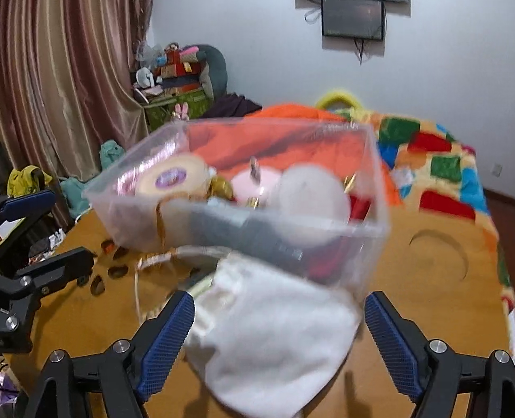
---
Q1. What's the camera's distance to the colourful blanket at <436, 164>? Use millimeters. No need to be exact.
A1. 564 millimeters

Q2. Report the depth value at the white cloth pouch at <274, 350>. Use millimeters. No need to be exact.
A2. 115 millimeters

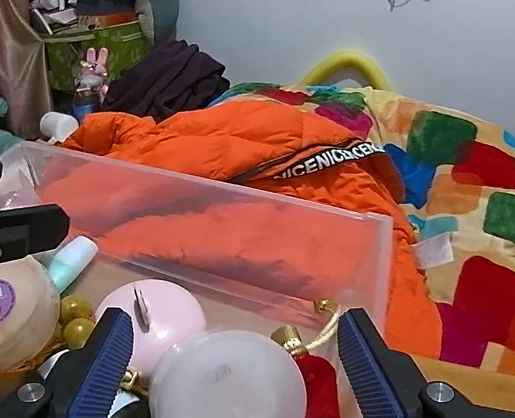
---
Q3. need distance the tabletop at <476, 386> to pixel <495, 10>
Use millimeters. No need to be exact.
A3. 1596 millimeters

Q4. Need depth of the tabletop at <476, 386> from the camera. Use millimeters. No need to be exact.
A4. 198 millimeters

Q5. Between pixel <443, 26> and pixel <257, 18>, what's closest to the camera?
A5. Pixel <443, 26>

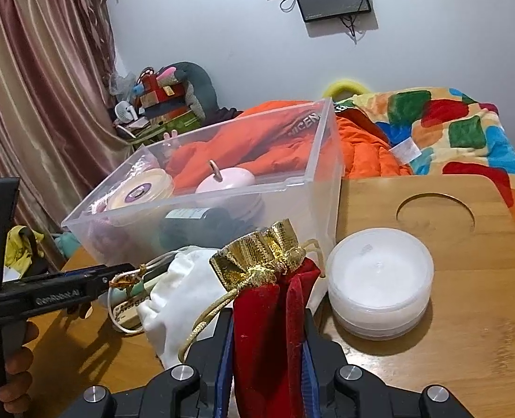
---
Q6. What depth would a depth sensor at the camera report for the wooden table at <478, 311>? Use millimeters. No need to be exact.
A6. 129 millimeters

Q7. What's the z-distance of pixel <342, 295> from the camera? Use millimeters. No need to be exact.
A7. 143 millimeters

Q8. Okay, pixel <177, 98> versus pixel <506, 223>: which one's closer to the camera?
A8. Pixel <506, 223>

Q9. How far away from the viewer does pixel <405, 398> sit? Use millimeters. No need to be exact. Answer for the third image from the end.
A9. 105 millimeters

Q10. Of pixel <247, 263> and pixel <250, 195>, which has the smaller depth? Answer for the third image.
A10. Pixel <247, 263>

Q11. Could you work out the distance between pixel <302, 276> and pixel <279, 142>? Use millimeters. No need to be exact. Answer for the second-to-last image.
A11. 171 millimeters

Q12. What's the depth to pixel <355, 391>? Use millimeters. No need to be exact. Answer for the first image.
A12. 117 millimeters

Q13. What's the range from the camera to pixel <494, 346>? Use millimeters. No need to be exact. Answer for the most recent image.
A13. 107 millimeters

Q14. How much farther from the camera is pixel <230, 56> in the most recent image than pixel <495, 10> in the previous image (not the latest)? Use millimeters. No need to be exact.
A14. 565 millimeters

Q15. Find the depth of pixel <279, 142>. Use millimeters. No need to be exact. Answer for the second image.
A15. 363 millimeters

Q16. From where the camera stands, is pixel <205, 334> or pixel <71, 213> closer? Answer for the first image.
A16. Pixel <205, 334>

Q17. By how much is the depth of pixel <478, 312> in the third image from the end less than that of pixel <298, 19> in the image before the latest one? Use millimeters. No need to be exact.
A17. 1421 millimeters

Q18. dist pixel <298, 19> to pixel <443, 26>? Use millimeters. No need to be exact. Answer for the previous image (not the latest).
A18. 636 millimeters

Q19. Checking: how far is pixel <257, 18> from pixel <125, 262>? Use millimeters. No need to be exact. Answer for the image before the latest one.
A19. 1643 millimeters

